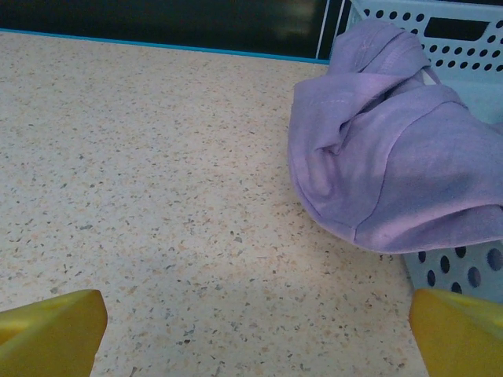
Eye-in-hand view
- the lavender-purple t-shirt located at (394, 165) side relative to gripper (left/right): right
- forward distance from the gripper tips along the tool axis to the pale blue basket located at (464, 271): 44 mm
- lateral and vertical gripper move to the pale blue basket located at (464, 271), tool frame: 97 mm to the right and 24 mm down
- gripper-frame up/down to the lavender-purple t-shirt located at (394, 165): 17 mm up
